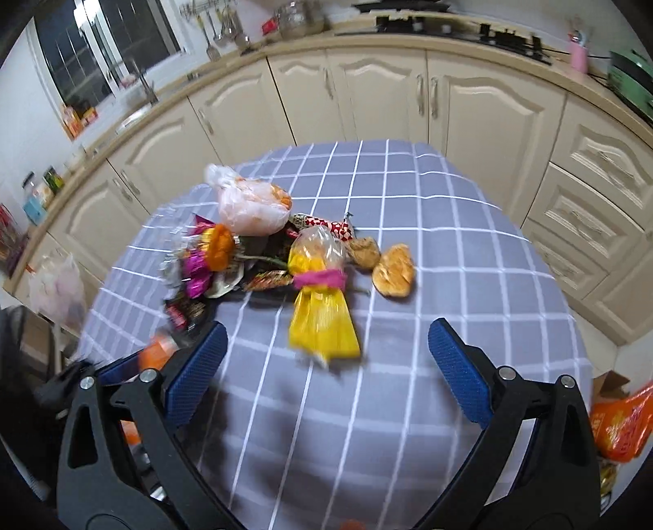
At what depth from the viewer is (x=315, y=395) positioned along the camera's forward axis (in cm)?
14.5

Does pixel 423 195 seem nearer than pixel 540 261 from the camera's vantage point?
No

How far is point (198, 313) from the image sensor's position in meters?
0.192

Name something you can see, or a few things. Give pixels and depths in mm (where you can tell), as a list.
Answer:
- orange bag (620, 424)
- yellow packet (323, 322): 141 mm
- can (157, 353)

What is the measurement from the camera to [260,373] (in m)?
0.160

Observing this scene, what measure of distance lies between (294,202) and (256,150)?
44.26 inches

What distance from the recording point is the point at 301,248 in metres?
0.167

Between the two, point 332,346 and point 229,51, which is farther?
point 229,51

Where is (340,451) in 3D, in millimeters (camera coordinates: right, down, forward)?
(7, 123, 119)

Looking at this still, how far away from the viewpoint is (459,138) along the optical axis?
2.163ft

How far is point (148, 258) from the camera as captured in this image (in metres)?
0.267

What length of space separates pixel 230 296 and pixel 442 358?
0.174 metres

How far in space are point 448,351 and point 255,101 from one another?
1305 millimetres

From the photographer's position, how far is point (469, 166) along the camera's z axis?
70.7 cm

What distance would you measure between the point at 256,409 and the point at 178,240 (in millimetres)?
221

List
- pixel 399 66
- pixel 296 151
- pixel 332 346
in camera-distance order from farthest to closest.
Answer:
pixel 399 66, pixel 296 151, pixel 332 346

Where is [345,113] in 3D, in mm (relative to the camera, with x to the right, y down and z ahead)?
(73, -575, 926)

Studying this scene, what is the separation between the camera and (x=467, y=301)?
6.17 inches
